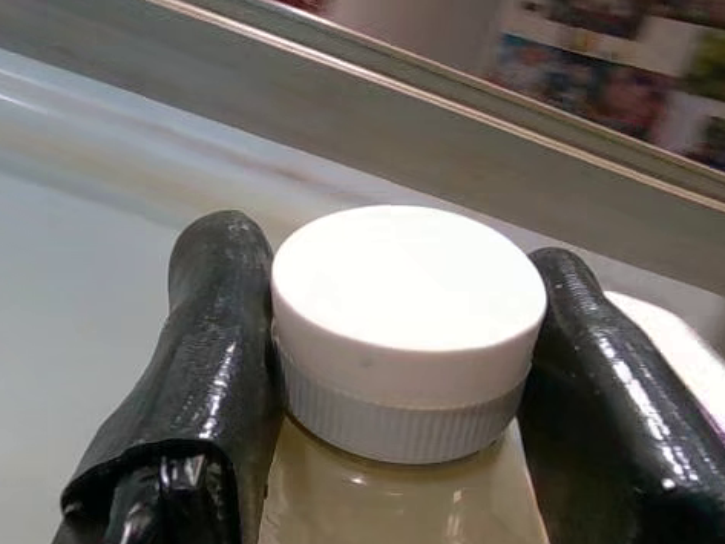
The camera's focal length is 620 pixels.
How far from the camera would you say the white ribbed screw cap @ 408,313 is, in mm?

71 millimeters

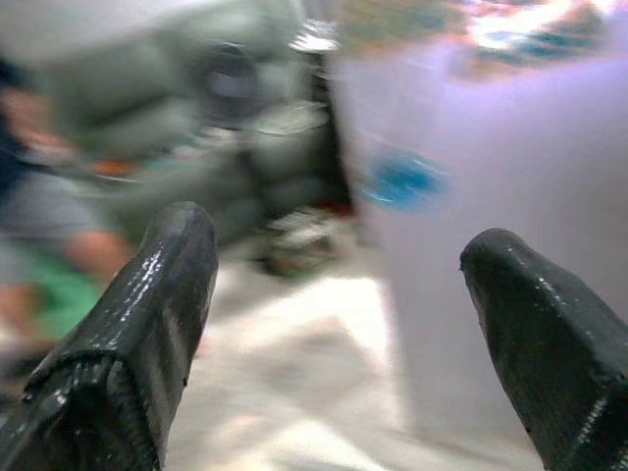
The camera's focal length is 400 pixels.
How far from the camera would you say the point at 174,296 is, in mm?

70 millimeters

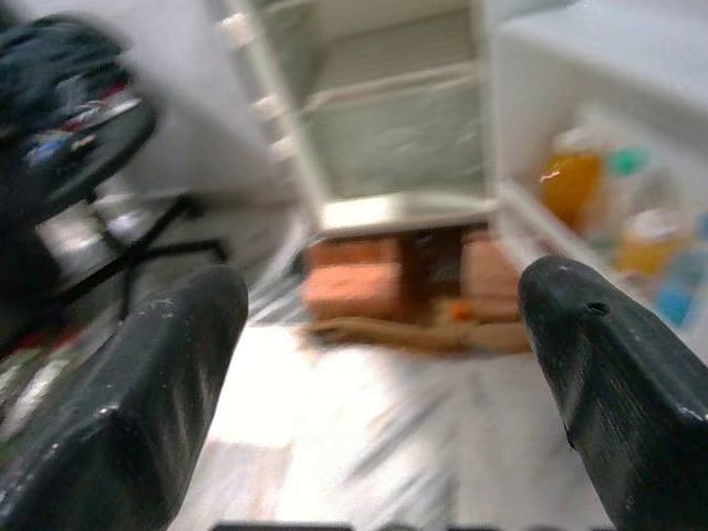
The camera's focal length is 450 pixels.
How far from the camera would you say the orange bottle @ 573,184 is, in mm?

538 millimeters

